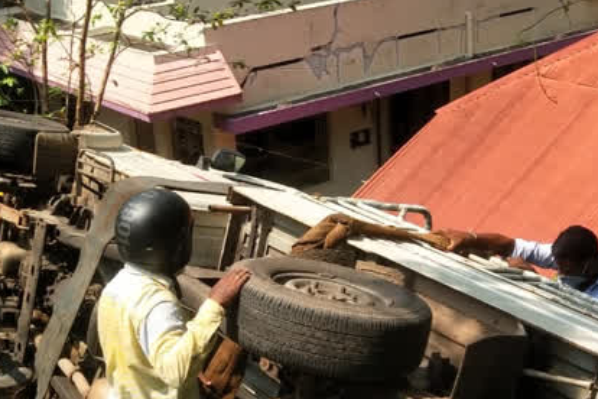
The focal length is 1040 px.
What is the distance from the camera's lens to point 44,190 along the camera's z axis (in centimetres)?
716

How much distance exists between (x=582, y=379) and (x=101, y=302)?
1987mm

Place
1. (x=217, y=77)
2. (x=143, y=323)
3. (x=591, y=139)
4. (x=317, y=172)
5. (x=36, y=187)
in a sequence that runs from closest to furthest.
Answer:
(x=143, y=323)
(x=36, y=187)
(x=591, y=139)
(x=217, y=77)
(x=317, y=172)

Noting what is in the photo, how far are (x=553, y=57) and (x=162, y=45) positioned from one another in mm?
5273

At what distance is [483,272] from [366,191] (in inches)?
287

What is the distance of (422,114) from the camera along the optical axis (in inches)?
749

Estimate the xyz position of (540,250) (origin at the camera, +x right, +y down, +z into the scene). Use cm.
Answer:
(160, 34, 680)

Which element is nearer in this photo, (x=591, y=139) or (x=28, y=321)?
(x=28, y=321)

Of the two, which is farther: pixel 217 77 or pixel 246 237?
pixel 217 77

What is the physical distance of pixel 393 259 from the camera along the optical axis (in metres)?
4.87

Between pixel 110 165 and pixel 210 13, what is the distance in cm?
928

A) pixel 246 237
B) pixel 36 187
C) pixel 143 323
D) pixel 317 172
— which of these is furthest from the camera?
pixel 317 172

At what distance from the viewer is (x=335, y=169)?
690 inches

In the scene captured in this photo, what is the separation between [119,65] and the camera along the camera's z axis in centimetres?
1439

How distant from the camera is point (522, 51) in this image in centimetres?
1811

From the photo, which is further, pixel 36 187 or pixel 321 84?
pixel 321 84

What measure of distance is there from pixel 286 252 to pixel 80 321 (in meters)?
1.55

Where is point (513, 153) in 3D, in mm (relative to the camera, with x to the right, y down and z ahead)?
(2440, -517, 11729)

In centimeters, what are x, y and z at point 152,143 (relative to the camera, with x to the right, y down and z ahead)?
(-223, -84, 1595)

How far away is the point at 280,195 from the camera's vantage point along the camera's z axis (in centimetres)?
605

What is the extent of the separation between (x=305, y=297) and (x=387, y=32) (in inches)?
508

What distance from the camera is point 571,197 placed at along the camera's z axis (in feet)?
35.0

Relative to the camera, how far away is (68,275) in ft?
21.8
